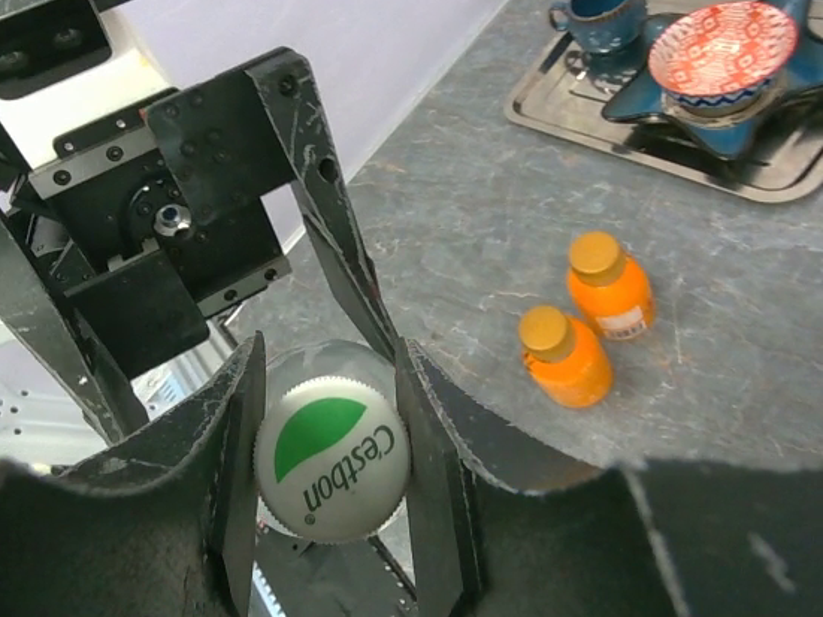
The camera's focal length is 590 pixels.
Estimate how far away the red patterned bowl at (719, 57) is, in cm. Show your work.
True span ≈ 12.2 cm
Edges: (676, 99), (769, 6)
Span in the image = √((769 - 676)² + (99 - 6)²) = 132 px
Depth = focal length · true span / span in the image = 590 · 12.2 / 132 = 54.5 cm
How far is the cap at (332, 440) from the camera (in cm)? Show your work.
True span ≈ 3.2 cm
Edges: (332, 377), (332, 543)
Span in the image = 543 - 377 = 166 px
Depth = focal length · true span / span in the image = 590 · 3.2 / 166 = 11.4 cm
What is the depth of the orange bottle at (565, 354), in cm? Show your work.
True span ≈ 6.1 cm
Edges: (530, 374), (597, 338)
Span in the image = √((597 - 530)² + (374 - 338)²) = 76 px
Depth = focal length · true span / span in the image = 590 · 6.1 / 76 = 47.4 cm
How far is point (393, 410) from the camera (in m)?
0.118
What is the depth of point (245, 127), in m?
0.220
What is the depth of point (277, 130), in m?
0.208
